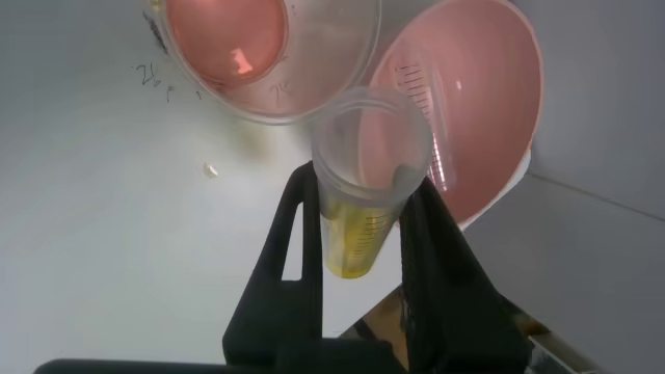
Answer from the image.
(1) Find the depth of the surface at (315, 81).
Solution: Approx. 235 millimetres
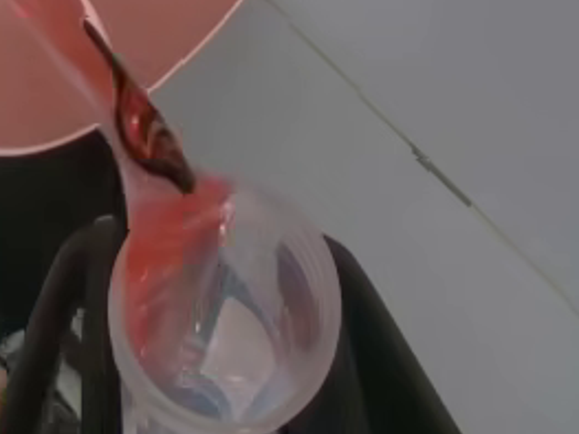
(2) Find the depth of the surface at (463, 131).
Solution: Approx. 381 millimetres
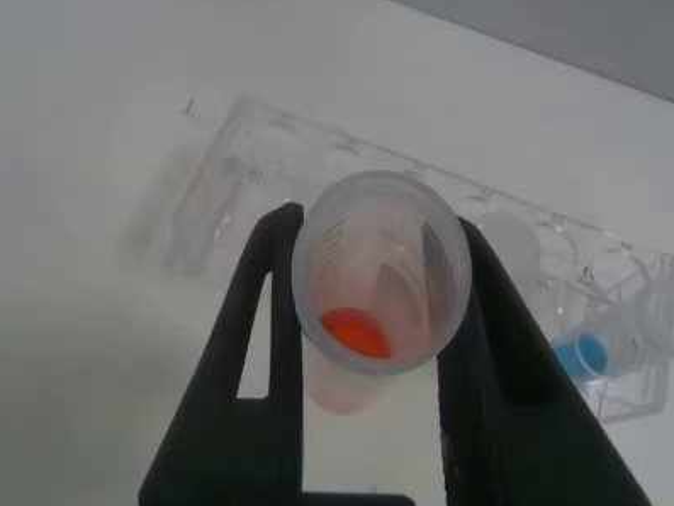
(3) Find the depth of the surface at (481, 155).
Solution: Approx. 375 millimetres
